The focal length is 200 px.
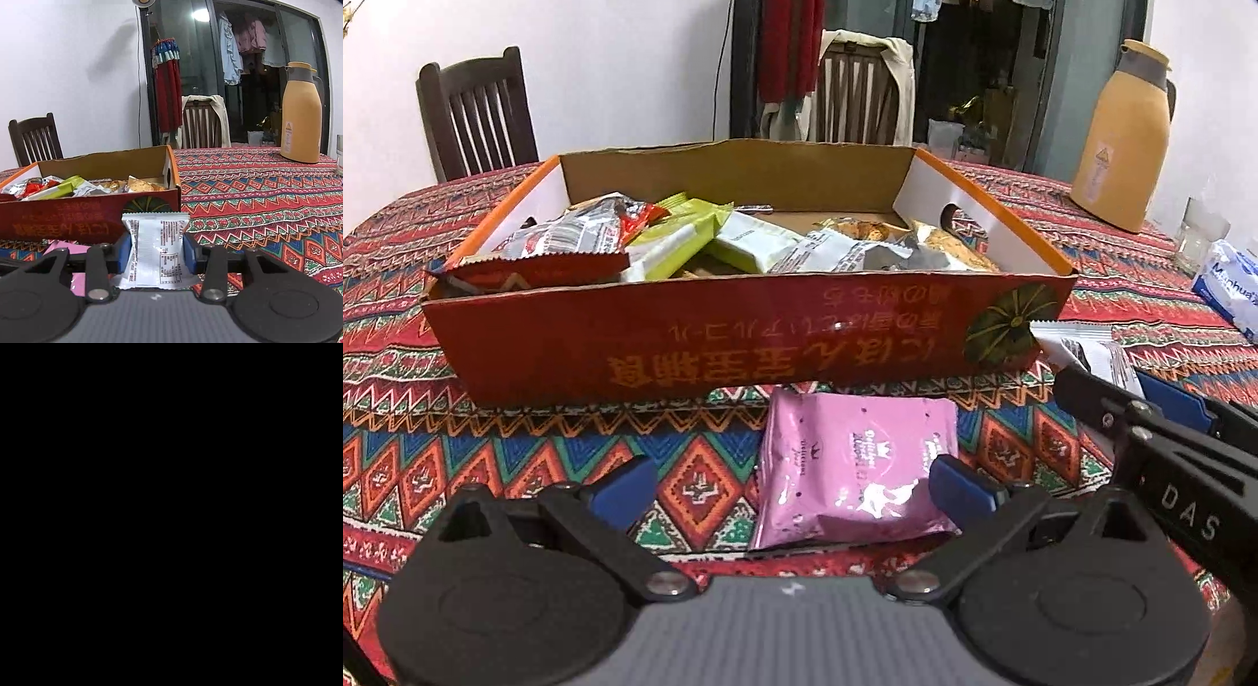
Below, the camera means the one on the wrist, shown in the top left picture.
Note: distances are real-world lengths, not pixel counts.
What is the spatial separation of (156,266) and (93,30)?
7.265 feet

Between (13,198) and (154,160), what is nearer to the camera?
(13,198)

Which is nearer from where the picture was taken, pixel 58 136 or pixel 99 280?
pixel 99 280

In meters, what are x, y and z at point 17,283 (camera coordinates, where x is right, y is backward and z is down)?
(-0.053, -0.044, 0.038)

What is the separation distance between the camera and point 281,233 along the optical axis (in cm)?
21.7

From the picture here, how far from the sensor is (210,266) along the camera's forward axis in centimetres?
7.4

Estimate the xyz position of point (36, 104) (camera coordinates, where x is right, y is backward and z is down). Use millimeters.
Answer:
(-809, -944, -437)

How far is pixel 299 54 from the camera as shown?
169.2 cm

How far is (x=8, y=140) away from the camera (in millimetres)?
717

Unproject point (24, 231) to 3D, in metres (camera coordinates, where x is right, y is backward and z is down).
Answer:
(-0.205, -0.208, 0.080)

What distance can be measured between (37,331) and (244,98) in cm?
377.5

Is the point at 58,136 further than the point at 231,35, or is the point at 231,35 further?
the point at 231,35

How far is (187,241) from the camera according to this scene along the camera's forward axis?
12.1 centimetres

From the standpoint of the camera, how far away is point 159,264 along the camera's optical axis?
12.2 cm

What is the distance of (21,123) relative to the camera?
78.6 centimetres

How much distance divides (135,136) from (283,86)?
3.089 m

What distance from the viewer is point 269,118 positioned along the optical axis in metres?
3.468

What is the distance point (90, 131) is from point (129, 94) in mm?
525

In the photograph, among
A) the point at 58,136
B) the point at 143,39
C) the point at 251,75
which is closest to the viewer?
the point at 58,136

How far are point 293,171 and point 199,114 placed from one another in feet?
4.086

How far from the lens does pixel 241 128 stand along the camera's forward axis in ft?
11.225

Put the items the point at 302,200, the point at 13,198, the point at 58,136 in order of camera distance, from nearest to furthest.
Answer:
1. the point at 13,198
2. the point at 302,200
3. the point at 58,136

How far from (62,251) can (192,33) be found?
7.468 ft
